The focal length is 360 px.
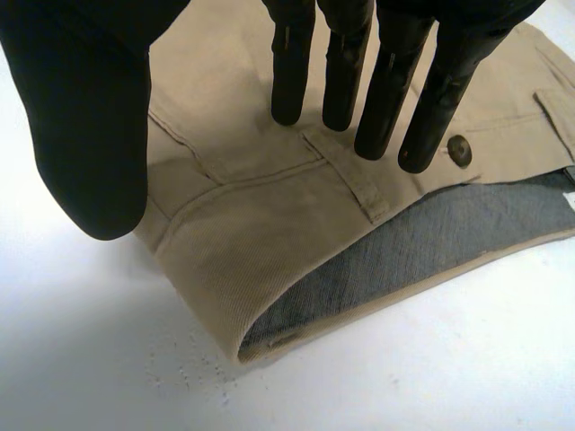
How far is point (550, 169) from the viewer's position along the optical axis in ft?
0.69

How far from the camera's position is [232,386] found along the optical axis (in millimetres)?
112

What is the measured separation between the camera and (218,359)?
0.12m

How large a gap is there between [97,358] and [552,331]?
19.3 cm

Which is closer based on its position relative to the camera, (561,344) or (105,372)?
(105,372)

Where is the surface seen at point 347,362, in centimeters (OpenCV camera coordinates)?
(2.3, 5.4, 12.6)

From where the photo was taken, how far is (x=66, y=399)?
0.328ft

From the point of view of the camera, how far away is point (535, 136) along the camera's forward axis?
0.730 feet

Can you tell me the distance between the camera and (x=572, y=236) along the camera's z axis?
0.20 meters

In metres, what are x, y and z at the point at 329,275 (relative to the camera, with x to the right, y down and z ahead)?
(0.017, 0.024, 0.135)

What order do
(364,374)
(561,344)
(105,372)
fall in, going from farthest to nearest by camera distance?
(561,344) > (364,374) > (105,372)

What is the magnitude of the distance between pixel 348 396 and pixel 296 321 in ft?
0.10

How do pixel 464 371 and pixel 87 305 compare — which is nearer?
pixel 87 305

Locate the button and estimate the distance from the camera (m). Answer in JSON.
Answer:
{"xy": [460, 149], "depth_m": 0.192}

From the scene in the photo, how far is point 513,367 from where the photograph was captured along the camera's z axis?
0.15 meters

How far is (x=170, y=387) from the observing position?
107 mm

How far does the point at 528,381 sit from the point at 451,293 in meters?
0.04

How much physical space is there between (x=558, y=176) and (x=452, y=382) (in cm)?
15.7
